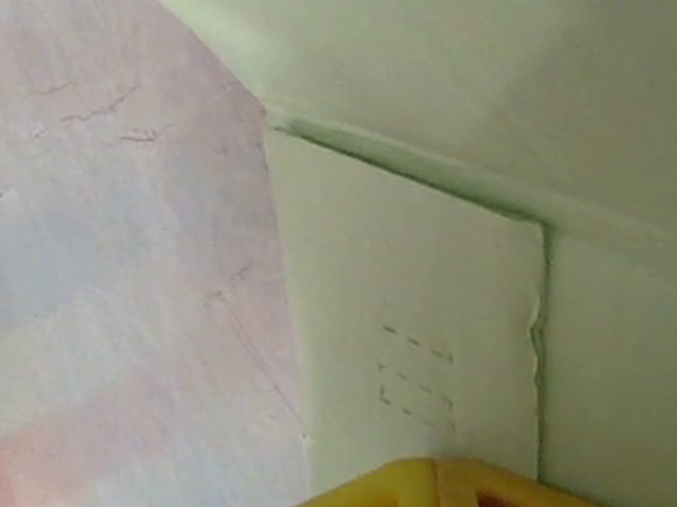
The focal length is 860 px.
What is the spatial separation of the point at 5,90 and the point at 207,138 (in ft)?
0.209

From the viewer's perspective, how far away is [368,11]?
0.074 meters

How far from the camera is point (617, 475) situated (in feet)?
0.247

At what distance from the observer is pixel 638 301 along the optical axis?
0.065 m

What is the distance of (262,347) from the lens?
0.392 ft

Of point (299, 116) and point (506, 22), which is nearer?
point (506, 22)

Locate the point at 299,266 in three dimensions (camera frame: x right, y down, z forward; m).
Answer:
(-0.004, 0.001, 0.100)

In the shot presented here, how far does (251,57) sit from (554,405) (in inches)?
1.84

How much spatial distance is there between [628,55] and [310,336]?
0.187 feet

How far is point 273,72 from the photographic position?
89 mm

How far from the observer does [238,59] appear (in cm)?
9.3

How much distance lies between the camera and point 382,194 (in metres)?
0.083

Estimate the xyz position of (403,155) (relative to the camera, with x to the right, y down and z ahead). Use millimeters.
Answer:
(6, -9, 80)

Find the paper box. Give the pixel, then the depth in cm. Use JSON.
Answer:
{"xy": [399, 316], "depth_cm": 8.9}

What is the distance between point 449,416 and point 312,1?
4.4 cm

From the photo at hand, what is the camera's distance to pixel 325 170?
88mm

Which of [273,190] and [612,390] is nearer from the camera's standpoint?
[612,390]

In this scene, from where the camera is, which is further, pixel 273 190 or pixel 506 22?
pixel 273 190
